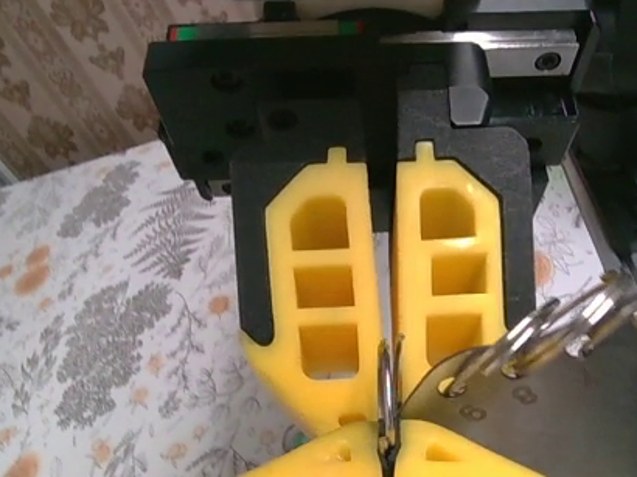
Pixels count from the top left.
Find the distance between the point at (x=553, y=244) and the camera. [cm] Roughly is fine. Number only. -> 42
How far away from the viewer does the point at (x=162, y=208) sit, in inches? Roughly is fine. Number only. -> 26
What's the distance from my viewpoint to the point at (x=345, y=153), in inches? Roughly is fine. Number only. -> 5
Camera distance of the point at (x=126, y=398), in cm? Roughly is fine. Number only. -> 48
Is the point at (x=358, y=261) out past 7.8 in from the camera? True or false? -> false
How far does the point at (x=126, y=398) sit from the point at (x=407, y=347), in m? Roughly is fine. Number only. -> 0.41
